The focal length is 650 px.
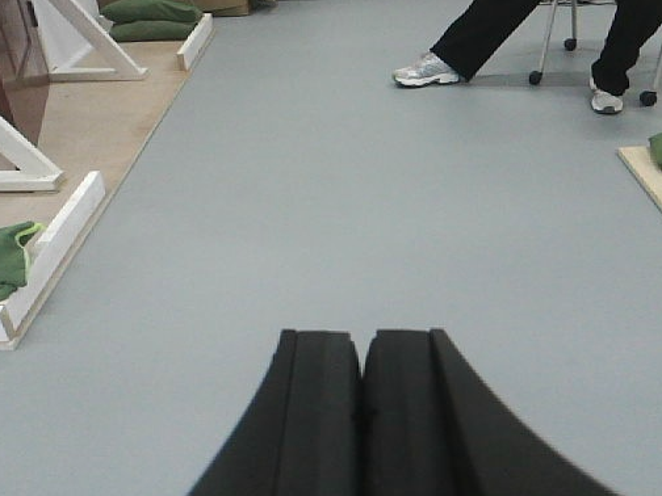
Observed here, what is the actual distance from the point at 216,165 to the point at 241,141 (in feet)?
0.644

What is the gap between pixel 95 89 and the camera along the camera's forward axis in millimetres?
2710

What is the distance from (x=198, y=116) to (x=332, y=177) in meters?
0.727

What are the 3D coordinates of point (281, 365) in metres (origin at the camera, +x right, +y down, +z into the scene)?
(-0.009, 0.023, 0.129)

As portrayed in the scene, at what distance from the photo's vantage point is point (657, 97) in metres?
2.469

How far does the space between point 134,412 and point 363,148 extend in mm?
1212

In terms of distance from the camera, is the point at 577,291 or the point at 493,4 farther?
the point at 493,4

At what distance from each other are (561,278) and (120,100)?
6.090ft

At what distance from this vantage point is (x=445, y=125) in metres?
2.334

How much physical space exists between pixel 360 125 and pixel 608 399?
4.567 ft

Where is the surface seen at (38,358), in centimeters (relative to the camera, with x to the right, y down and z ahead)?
(-61.2, 23.1, 143.4)

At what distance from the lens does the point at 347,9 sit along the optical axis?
3.668 meters

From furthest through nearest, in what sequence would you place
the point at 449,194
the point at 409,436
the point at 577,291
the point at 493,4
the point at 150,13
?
the point at 150,13, the point at 493,4, the point at 449,194, the point at 577,291, the point at 409,436

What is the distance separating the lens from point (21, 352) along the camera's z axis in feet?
4.774

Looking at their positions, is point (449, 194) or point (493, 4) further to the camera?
point (493, 4)

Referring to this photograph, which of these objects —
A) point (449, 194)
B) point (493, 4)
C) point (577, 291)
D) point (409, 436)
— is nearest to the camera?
point (409, 436)

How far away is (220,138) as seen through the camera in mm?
2311

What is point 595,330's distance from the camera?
55.98 inches

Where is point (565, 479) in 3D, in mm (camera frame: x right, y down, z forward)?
(33, 32, 93)

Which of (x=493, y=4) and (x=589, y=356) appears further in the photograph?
(x=493, y=4)

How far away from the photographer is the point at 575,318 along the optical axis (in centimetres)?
145.7

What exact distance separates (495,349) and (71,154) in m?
1.566

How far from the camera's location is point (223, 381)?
135.4cm
